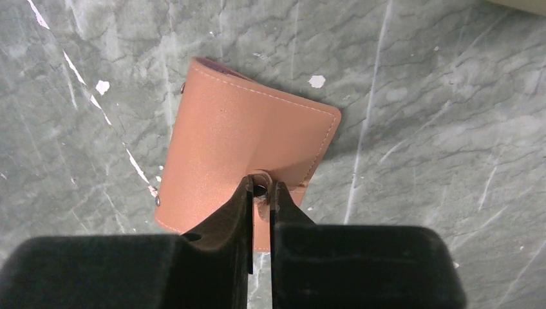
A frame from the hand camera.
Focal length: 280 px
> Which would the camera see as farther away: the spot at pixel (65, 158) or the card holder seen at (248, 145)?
spot at pixel (65, 158)
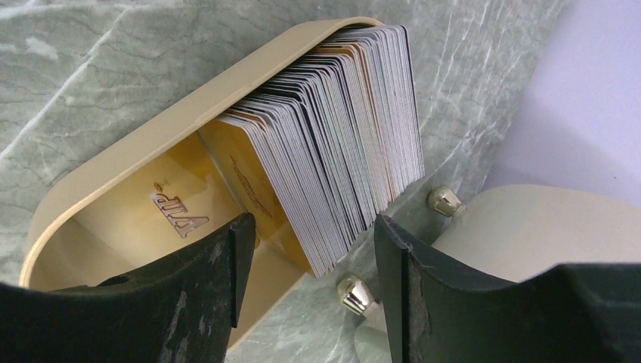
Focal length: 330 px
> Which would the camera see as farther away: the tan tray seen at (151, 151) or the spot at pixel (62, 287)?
spot at pixel (62, 287)
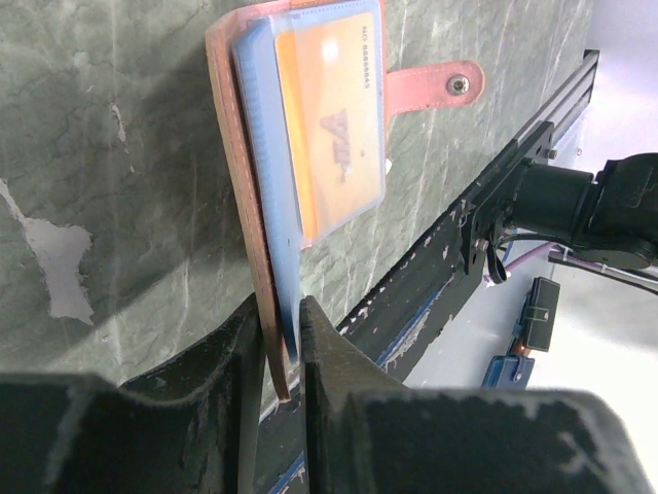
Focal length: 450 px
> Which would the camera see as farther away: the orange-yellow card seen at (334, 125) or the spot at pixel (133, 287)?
orange-yellow card seen at (334, 125)
